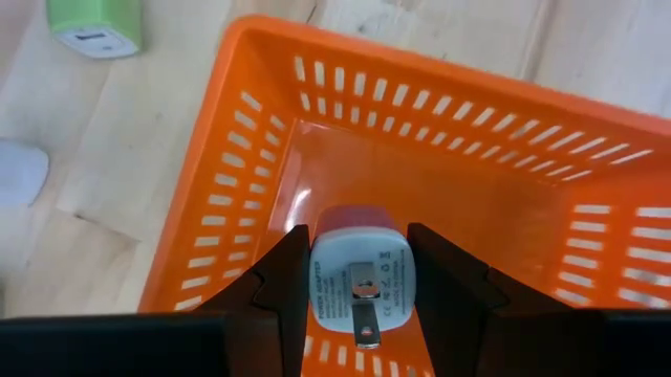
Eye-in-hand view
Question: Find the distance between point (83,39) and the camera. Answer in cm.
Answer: About 14.4 centimeters.

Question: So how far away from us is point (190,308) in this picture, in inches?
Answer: About 4.6 inches.

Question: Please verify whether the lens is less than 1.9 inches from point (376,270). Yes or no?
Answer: No.

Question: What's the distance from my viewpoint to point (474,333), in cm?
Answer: About 6.4 centimeters.

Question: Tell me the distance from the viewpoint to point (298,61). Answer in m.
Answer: About 0.112 meters.

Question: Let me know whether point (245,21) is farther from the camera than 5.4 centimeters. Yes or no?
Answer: Yes.

